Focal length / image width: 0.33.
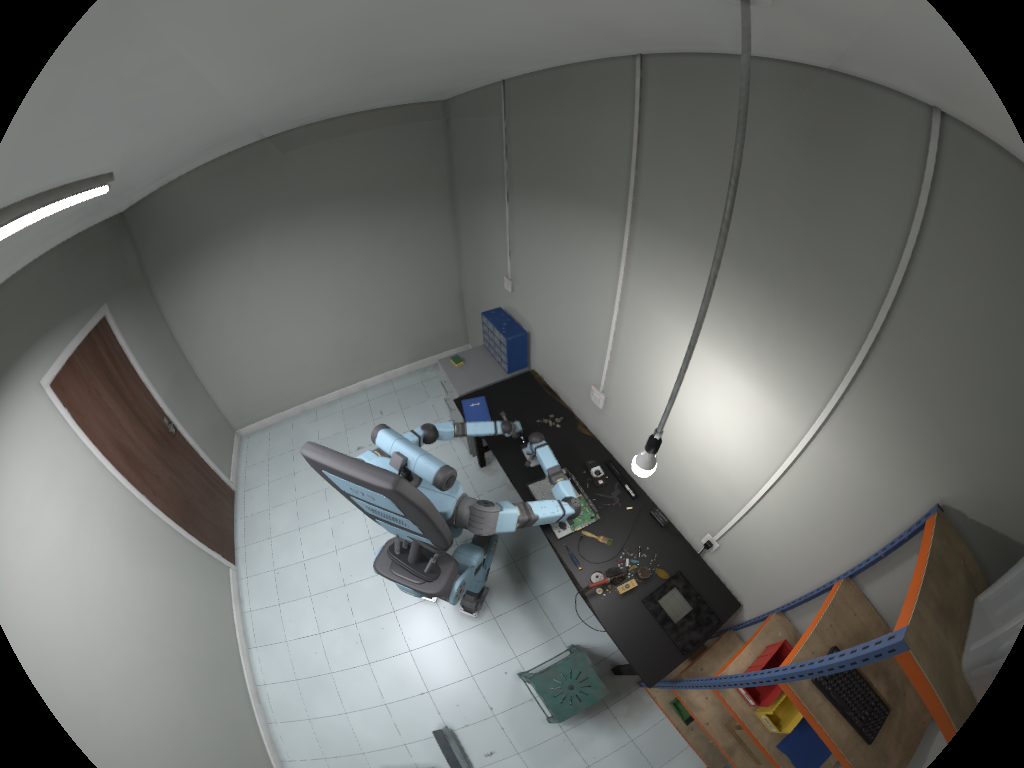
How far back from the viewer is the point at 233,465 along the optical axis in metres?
2.488

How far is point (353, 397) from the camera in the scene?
3.281 m

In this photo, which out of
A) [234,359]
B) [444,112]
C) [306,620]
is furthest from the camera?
[234,359]

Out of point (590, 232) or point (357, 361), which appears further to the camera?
point (357, 361)

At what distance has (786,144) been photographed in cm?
50.2

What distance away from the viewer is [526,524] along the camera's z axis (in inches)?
47.73

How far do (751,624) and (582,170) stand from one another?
2.217m

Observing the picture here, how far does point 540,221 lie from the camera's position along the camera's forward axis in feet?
5.459

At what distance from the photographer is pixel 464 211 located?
2536mm

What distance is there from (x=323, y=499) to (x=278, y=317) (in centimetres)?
161.7

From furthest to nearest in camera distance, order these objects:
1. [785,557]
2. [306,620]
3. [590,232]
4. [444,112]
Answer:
1. [444,112]
2. [306,620]
3. [590,232]
4. [785,557]

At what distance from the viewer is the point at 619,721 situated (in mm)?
1205

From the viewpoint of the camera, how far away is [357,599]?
71.54 inches

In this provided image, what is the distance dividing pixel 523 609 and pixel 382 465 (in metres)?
1.379

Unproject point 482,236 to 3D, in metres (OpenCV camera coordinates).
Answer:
(-0.222, -1.111, 2.400)

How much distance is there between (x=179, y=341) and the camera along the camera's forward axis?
199.9 centimetres

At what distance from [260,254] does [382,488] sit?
8.309 feet

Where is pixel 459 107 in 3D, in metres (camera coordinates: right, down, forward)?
(-0.385, -2.027, 1.905)

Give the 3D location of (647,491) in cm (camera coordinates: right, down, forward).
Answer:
(70.8, 56.2, 162.6)

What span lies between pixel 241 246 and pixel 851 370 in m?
3.492

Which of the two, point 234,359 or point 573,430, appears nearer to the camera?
point 573,430

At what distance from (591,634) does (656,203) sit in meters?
2.263

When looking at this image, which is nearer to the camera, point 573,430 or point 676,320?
point 676,320
